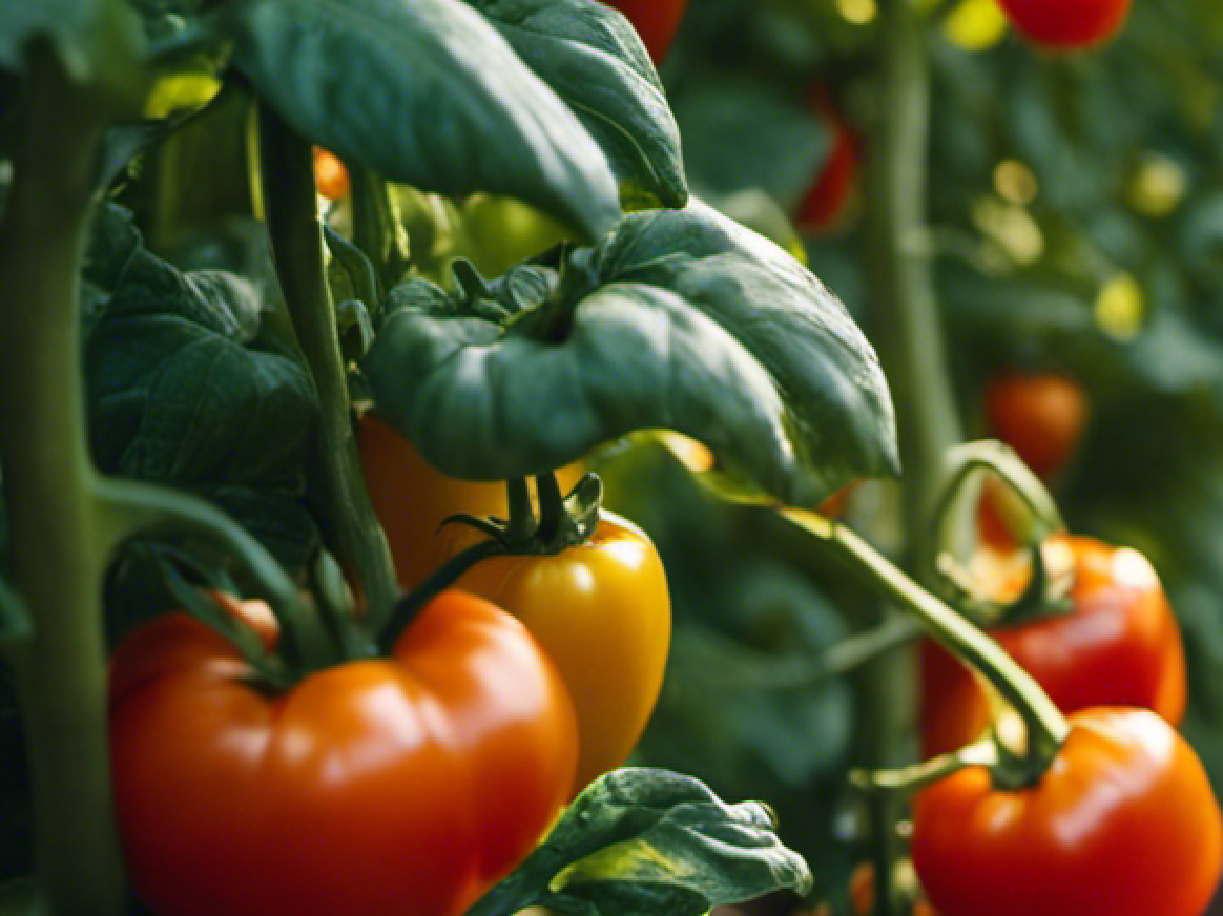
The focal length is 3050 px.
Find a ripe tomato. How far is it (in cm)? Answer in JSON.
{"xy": [333, 786], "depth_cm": 53.7}
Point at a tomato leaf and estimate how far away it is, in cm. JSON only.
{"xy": [639, 360], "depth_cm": 55.1}
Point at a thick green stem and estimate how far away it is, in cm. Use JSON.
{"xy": [59, 503], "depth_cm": 53.8}
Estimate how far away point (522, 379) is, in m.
0.547
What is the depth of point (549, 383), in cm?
54.6
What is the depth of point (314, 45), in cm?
53.8
